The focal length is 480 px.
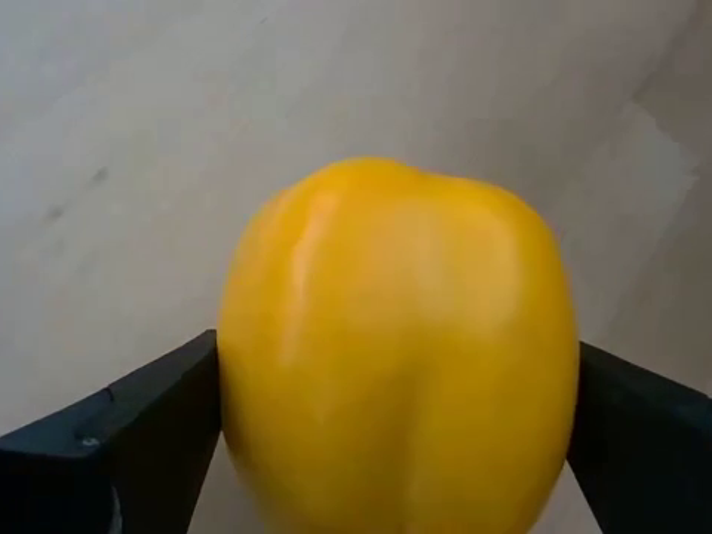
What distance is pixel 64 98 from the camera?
0.475 ft

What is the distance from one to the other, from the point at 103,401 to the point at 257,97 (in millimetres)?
126

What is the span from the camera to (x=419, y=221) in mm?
85

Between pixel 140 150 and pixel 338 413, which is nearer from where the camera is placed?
pixel 338 413

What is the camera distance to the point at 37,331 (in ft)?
0.42

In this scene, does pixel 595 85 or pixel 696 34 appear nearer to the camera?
pixel 595 85

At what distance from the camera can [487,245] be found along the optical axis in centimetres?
8.4

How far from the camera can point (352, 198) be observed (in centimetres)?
8.6

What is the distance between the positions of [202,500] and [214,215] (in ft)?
0.28

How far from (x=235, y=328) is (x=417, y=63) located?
0.15 metres

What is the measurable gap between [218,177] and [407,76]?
3.40 inches

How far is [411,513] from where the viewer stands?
0.256 feet

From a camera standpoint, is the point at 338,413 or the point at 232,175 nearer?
the point at 338,413

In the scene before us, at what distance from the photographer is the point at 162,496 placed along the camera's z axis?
73mm

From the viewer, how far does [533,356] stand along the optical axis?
80 mm

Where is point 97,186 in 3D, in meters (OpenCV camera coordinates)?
(-0.079, -0.025, 0.142)

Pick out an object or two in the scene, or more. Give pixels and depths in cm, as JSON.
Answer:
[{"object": "yellow pepper", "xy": [398, 349], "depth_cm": 7.8}]

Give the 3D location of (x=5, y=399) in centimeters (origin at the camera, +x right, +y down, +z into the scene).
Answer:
(-9.4, 3.6, 12.2)
